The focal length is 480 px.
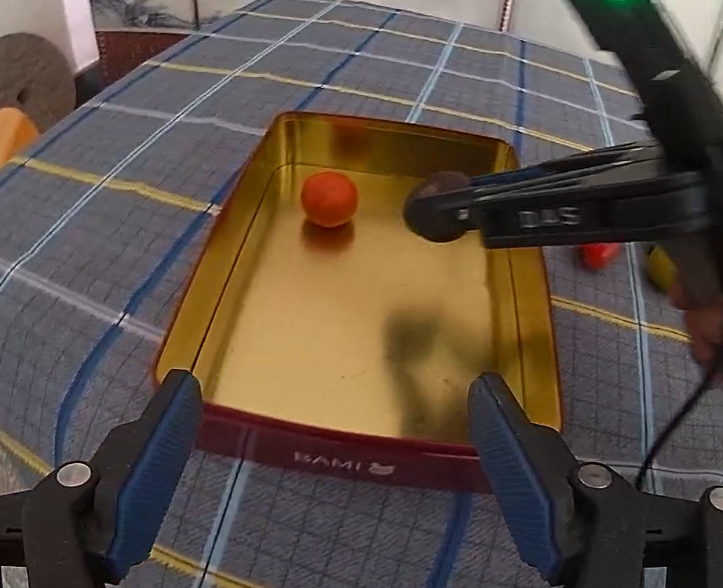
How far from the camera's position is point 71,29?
1.388 metres

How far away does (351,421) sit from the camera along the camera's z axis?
0.237 m

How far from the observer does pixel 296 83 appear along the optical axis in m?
0.471

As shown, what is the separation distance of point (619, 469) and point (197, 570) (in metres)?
0.218

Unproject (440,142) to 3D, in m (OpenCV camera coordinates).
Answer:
(0.059, -0.109, 0.337)

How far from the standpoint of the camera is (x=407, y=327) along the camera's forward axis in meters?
0.277

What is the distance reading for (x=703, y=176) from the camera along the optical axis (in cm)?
12.0

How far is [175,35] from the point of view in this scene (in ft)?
4.499

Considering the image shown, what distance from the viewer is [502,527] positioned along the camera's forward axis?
20.4 centimetres

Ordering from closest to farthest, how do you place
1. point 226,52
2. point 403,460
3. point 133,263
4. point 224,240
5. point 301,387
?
1. point 403,460
2. point 301,387
3. point 224,240
4. point 133,263
5. point 226,52

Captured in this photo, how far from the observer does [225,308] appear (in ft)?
0.897

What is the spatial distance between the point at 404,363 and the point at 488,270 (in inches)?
3.74

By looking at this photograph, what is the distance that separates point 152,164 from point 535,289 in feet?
1.002

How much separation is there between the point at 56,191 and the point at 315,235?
0.223 meters

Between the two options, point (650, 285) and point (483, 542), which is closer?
point (483, 542)

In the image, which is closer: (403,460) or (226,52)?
(403,460)

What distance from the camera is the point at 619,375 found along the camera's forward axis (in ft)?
0.865

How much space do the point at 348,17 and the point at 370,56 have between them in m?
0.170

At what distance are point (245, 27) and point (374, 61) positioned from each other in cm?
21.4

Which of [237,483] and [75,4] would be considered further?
[75,4]

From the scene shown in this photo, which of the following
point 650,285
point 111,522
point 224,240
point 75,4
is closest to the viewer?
point 111,522

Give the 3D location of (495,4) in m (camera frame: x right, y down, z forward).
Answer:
(0.311, -0.636, 0.908)

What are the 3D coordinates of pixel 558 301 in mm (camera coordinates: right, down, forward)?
(129, 7, 298)
